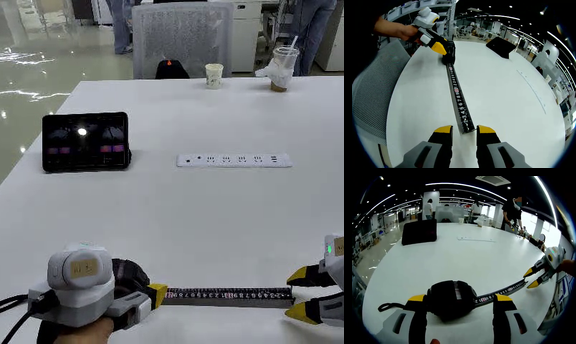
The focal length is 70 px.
I'd like to know the distance between the blade near (457, 95) and the spot at pixel (520, 127).
A. 36.8cm B. 20.1cm C. 67.3cm
B
For my depth test, please say which of the spot at pixel (460, 131) and the blade near (457, 95) is the farther object.
A. the spot at pixel (460, 131) B. the blade near (457, 95)
B
Camera-to-spot at pixel (520, 127) range?
A. 39.7cm B. 14.1cm C. 23.7cm D. 8.4cm
B
camera to the spot at pixel (421, 38) distance pls
A. 5.2cm B. 8.5cm C. 22.6cm D. 13.9cm
D
Need depth of the spot at pixel (486, 116) from the camera.
A. 9.9cm B. 6.2cm C. 25.3cm D. 15.9cm
D
Please give distance of the spot at pixel (502, 66) from the spot at pixel (524, 54).
A. 507.4cm B. 845.1cm C. 304.7cm D. 1407.4cm
A
